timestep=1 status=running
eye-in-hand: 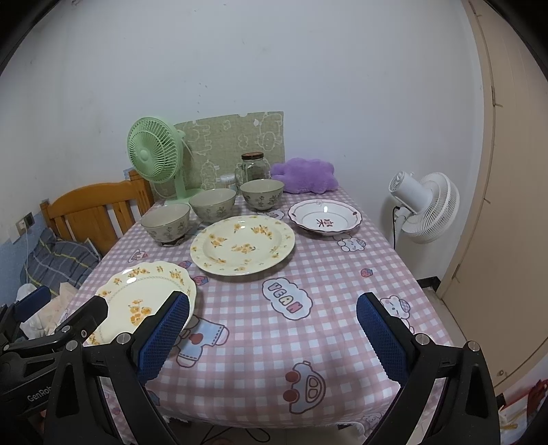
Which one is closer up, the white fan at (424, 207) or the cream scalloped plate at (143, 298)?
The cream scalloped plate.
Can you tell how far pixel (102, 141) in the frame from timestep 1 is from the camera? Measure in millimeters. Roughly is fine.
637 mm.
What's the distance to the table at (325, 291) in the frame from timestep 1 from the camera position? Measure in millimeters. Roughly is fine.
326 mm.
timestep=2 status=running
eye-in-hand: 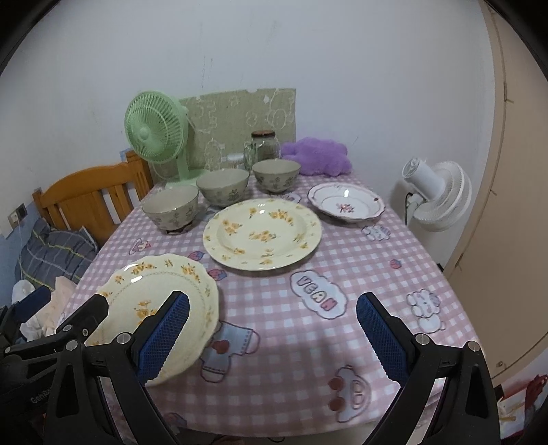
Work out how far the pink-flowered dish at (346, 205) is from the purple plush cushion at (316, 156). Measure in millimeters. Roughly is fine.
222 mm.
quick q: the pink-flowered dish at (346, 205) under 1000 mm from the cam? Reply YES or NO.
YES.
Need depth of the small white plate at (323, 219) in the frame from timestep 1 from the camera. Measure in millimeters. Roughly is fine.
522 mm.
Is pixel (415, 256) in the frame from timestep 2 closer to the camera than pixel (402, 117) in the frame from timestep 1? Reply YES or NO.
YES.
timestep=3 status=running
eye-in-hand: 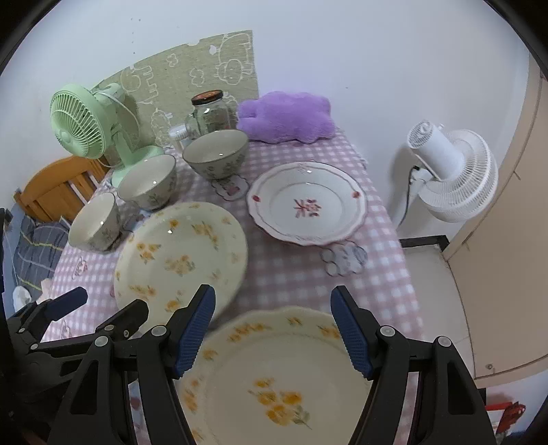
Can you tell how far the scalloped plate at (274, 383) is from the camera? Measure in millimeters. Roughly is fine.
175 mm.
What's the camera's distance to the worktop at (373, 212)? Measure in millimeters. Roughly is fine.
313 mm.
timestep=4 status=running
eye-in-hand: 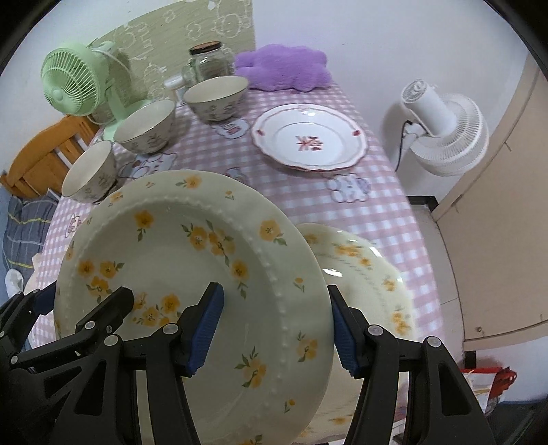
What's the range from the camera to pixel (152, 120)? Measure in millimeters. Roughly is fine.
317 mm.
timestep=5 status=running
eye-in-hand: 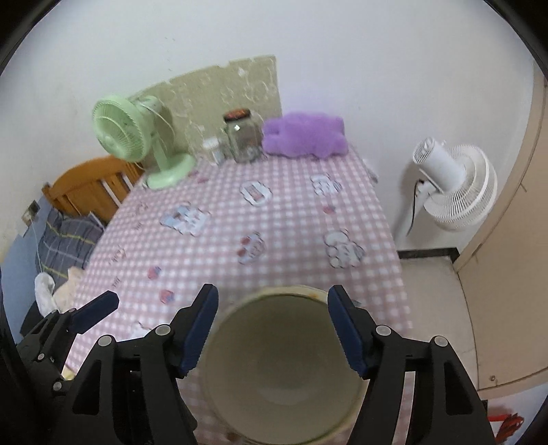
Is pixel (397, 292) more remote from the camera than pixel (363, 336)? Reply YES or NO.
YES.
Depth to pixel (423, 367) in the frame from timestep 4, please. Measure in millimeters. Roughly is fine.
52 mm.
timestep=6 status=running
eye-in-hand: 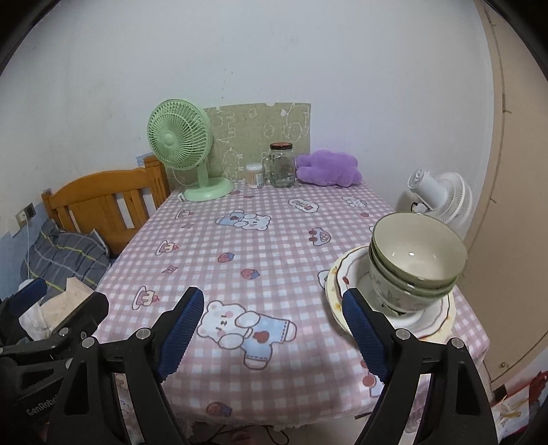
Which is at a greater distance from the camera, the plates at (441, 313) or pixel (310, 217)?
Pixel (310, 217).
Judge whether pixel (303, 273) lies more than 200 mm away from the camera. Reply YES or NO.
YES.
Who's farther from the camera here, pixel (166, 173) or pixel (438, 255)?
Pixel (166, 173).
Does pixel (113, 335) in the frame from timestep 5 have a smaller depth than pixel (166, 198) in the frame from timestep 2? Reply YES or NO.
YES.
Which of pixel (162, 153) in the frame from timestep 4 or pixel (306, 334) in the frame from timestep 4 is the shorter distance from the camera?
Pixel (306, 334) in the frame from timestep 4.
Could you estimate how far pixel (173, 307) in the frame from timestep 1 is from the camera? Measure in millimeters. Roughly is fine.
91 mm.
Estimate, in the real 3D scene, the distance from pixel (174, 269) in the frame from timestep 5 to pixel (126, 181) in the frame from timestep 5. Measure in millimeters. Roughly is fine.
679 mm.
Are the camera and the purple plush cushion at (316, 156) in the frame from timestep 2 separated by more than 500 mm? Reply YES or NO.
YES.
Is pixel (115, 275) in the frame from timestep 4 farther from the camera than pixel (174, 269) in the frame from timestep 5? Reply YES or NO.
NO.
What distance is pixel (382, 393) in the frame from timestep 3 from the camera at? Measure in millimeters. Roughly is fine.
43 mm.
